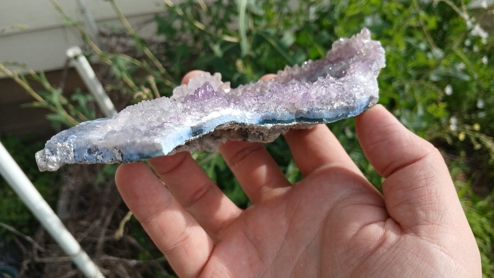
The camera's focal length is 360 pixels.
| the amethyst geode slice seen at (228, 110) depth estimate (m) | 0.14 |
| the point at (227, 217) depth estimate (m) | 0.20 |
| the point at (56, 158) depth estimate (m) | 0.13 |
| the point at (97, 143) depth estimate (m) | 0.13 |
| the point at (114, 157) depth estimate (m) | 0.13 |
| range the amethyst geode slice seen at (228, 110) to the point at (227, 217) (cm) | 8 |
